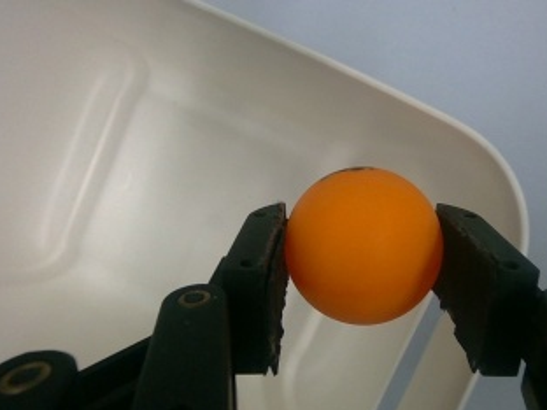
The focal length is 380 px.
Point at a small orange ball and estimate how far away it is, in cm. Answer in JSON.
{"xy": [365, 242], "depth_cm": 7.7}
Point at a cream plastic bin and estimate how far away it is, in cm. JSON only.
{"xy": [151, 120], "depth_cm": 26.4}
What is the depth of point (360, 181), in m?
0.087
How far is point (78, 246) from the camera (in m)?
0.269
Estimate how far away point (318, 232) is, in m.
0.080
